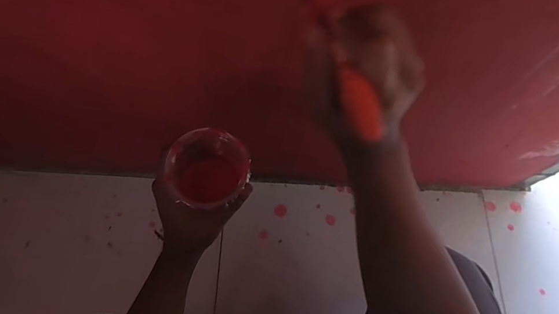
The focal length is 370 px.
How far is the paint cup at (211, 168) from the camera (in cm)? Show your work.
Edges: (163, 168), (250, 168)
Actual size ≈ 10.8 cm
Apparent size = 250 − 163 = 87 px
Depth = focal length × actual size ÷ apparent size = 370 × 10.8 ÷ 87 = 45.9 cm
